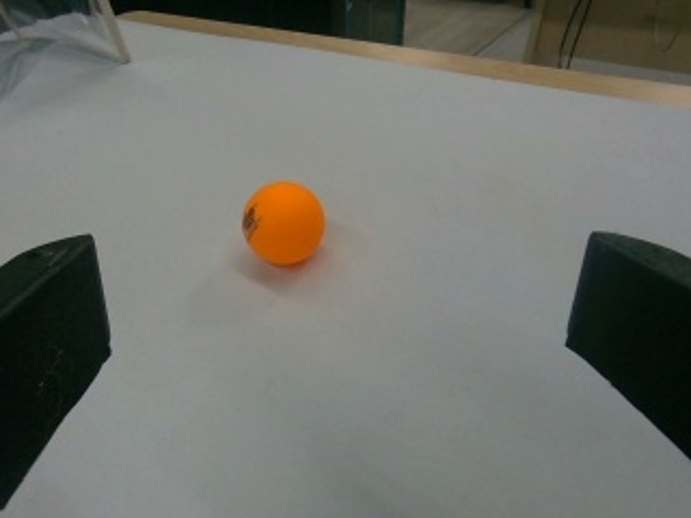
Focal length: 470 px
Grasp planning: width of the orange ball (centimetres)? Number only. 3.8
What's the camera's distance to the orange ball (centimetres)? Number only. 21.4
